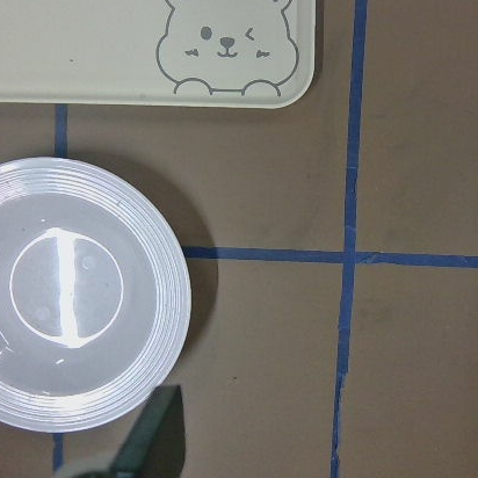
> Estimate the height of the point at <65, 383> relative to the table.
The point at <65, 383> is 1.9 cm above the table.
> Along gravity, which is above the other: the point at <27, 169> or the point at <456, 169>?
The one that's higher is the point at <27, 169>.
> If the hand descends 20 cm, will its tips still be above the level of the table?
Yes
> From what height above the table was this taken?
The camera is 45.7 cm above the table.
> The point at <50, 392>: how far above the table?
Relative to the table, the height of the point at <50, 392> is 2.3 cm.
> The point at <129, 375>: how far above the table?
Relative to the table, the height of the point at <129, 375> is 2.0 cm.
